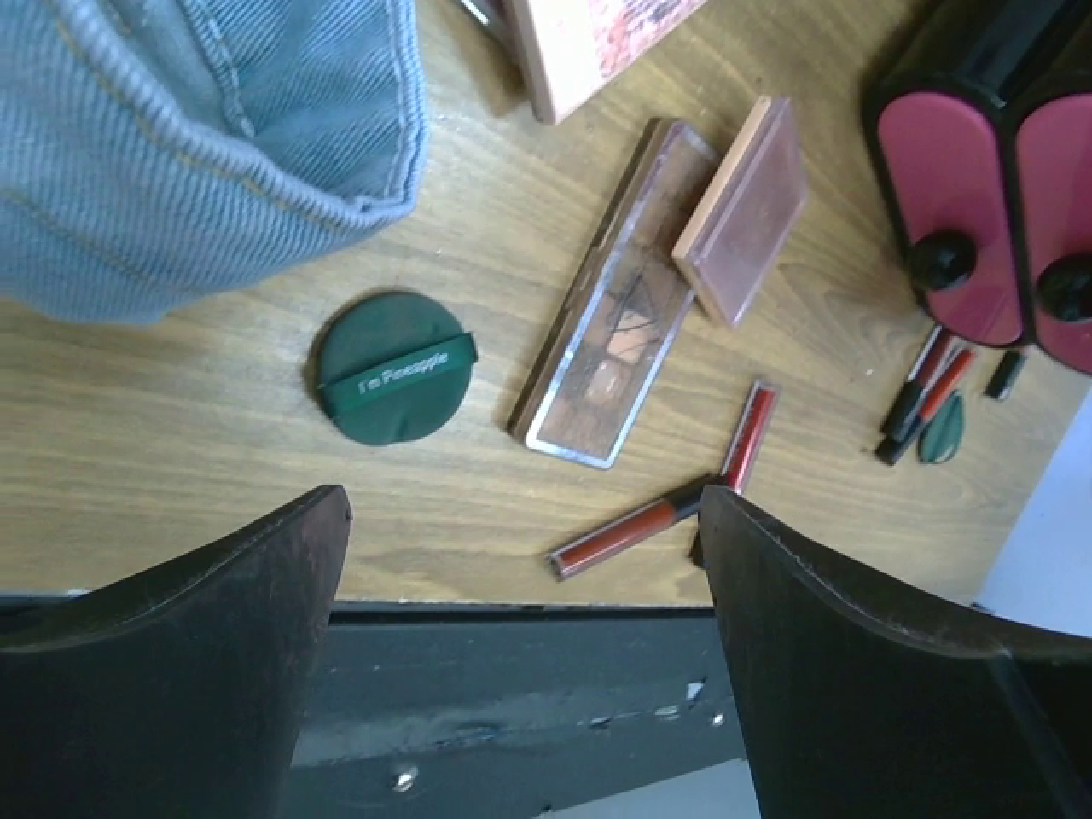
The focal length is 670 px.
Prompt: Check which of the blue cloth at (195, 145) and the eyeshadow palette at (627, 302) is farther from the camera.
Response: The eyeshadow palette.

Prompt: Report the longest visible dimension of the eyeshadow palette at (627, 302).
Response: 5.0 inches.

